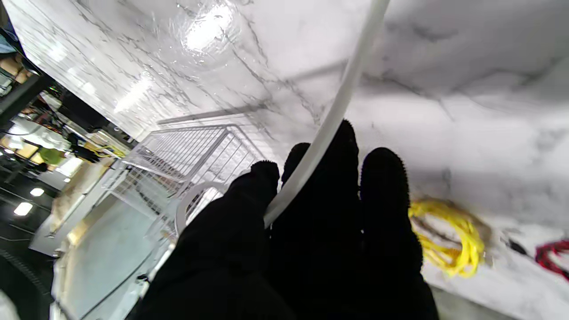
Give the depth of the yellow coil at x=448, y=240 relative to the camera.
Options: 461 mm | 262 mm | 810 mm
262 mm
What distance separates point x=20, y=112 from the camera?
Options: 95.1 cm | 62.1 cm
95.1 cm
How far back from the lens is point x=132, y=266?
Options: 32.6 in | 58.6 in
58.6 in
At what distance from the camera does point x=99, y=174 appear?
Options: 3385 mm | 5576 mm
3385 mm
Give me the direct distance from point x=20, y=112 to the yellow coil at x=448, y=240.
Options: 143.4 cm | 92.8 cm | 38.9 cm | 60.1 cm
143.4 cm
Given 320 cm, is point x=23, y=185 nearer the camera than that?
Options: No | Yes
No
